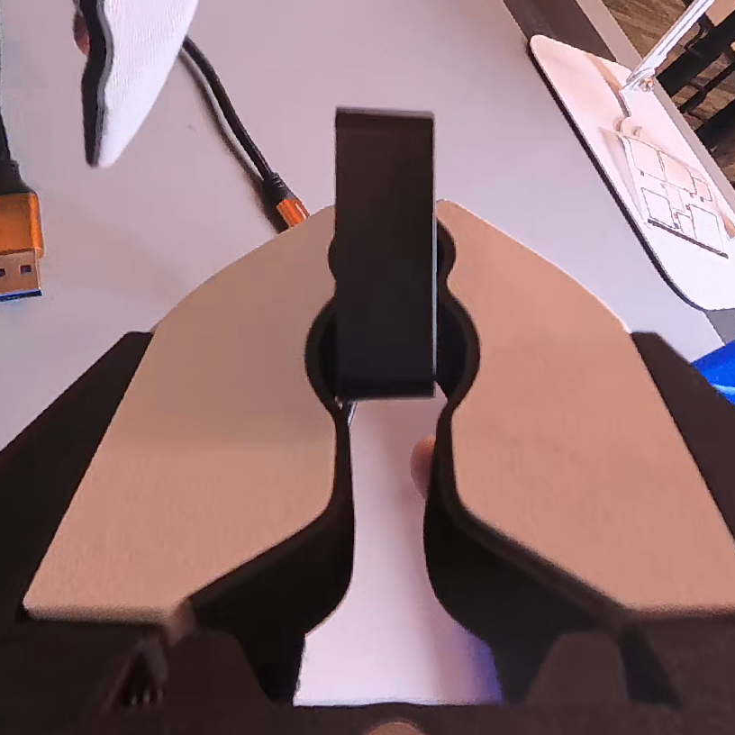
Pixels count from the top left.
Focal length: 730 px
**Question:** Distance to the point at (x=531, y=111) exceeds distance to the point at (x=626, y=475) by how much, in inches? Roughly is fine. Return JSON.
**Answer:** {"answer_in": 14}

**Question:** Estimate, in the real 3D scene, the distance from the point at (x=31, y=318) to the point at (x=232, y=621). [inches] Roughly is fine. Return JSON.
**Answer:** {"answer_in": 6}

**Question:** How far off is the point at (x=31, y=318) from whoever took this picture, in inches? Roughly is fine. Return JSON.
**Answer:** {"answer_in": 7}

**Question:** For my depth test, please say which of the point at (x=232, y=621) and the point at (x=205, y=29) is the farther object. Return JSON.
**Answer:** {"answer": "point at (x=205, y=29)"}

